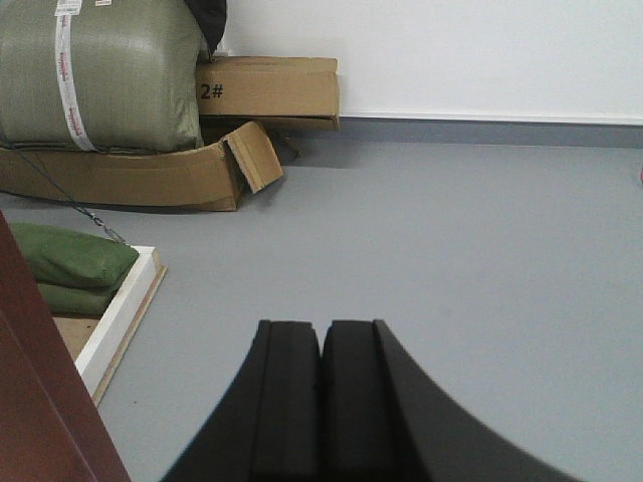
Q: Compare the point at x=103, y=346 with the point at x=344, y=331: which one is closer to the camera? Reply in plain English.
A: In this photo, of the point at x=103, y=346 and the point at x=344, y=331, the one closer to the camera is the point at x=344, y=331.
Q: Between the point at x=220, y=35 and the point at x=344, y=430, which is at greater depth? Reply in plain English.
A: When the point at x=220, y=35 and the point at x=344, y=430 are compared by camera distance, the farther is the point at x=220, y=35.
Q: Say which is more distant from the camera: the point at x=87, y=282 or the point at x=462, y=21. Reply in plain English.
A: Between the point at x=87, y=282 and the point at x=462, y=21, the more distant from the lens is the point at x=462, y=21.
